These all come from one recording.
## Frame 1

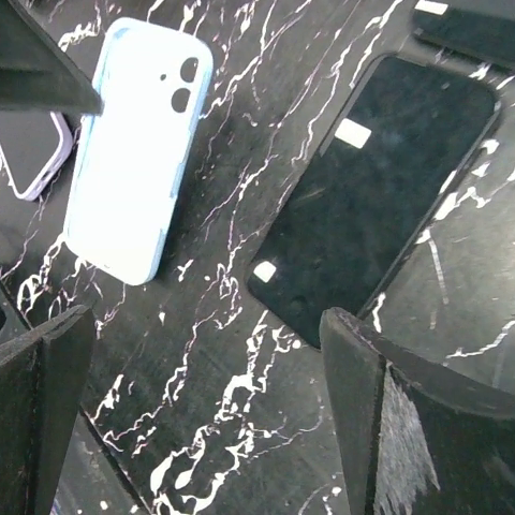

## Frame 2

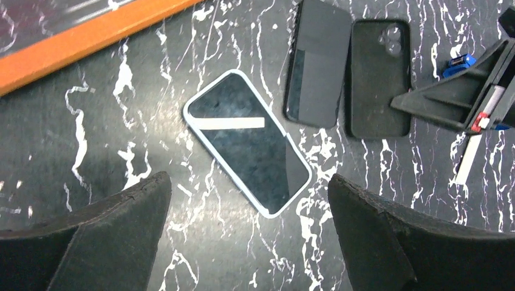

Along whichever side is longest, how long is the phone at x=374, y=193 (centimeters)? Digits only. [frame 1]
14.5
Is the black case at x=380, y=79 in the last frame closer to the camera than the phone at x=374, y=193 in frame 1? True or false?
false
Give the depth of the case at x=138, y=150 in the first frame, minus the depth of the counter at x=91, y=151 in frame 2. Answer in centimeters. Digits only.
5.9
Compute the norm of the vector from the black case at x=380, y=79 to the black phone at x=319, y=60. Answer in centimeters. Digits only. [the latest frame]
8.7
